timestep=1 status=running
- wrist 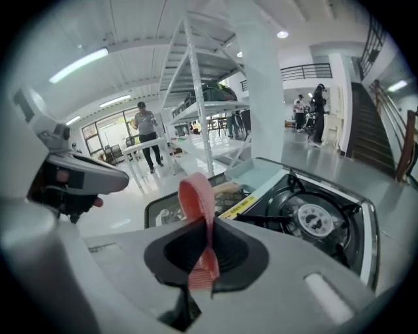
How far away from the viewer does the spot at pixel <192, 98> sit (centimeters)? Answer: 96.7 cm
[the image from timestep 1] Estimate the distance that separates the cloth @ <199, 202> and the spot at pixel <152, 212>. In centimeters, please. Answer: 27.4 cm
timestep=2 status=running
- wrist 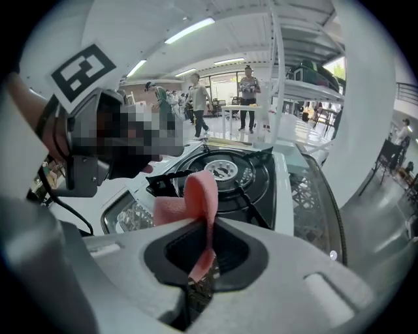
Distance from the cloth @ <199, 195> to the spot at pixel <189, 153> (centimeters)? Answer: 19.2 cm
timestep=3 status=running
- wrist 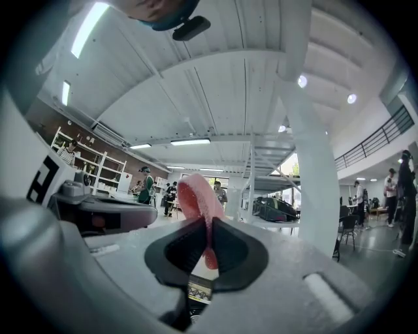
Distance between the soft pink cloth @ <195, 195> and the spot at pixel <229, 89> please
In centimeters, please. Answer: 192.3 cm
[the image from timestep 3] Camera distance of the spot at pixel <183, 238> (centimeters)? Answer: 6.4 cm
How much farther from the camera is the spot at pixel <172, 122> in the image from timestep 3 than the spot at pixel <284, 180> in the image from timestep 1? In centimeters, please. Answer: 225.6 cm
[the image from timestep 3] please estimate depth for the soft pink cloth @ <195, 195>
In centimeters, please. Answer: 9.8 cm
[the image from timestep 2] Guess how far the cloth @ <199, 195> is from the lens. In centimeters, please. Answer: 10.0 cm
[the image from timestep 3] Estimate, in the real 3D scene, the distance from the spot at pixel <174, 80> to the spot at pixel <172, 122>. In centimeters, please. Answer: 124.4 cm
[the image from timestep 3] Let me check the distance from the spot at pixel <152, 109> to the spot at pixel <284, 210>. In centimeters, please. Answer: 308.4 cm
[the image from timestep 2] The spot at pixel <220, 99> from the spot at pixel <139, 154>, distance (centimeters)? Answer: 591.4 cm
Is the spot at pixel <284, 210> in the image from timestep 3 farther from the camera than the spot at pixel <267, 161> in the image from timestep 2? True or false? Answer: True
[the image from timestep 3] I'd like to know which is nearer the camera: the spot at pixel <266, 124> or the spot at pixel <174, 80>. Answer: The spot at pixel <174, 80>
